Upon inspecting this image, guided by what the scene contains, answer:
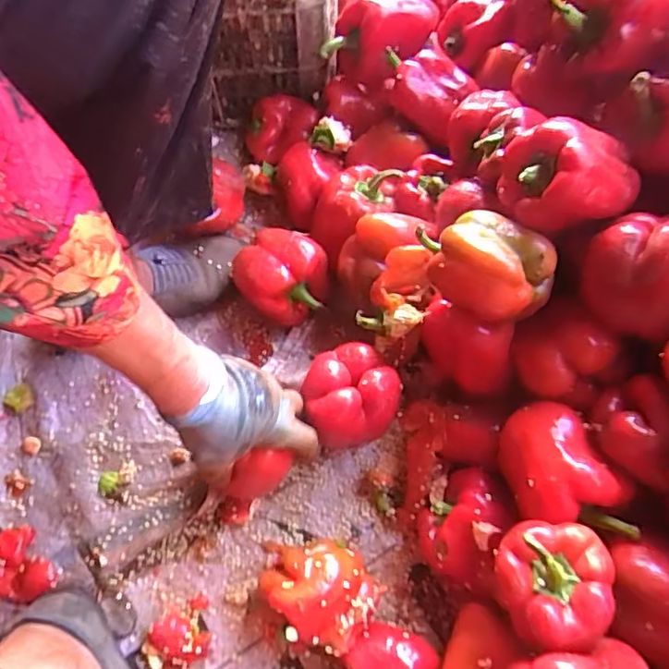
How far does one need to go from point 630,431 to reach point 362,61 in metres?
0.498

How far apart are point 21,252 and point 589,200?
39.0cm

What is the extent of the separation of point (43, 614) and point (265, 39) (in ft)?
2.062

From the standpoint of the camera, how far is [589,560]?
16.52 inches

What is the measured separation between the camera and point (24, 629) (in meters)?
0.483

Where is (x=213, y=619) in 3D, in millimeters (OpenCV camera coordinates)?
(-115, 273, 556)

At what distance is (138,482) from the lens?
605 millimetres

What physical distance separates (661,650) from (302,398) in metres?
0.346

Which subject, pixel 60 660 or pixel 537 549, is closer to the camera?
pixel 537 549

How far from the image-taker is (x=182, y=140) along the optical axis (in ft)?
1.481

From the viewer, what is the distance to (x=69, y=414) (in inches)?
24.91

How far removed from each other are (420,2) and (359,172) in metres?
0.203

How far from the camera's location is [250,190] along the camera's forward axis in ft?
2.369

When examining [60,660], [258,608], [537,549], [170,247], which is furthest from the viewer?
[170,247]

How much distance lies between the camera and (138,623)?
0.552 metres

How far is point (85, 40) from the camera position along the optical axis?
324 mm

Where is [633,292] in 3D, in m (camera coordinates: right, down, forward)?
(0.237, -0.033, 0.462)

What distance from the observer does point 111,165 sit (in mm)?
403

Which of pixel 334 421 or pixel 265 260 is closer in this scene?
pixel 334 421

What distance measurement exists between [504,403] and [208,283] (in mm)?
345

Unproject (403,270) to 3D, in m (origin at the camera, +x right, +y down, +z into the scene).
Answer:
(0.067, -0.063, 0.569)

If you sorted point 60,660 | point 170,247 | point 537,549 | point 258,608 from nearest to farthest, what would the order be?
point 537,549 → point 60,660 → point 258,608 → point 170,247

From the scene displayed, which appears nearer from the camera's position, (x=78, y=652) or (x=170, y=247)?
(x=78, y=652)
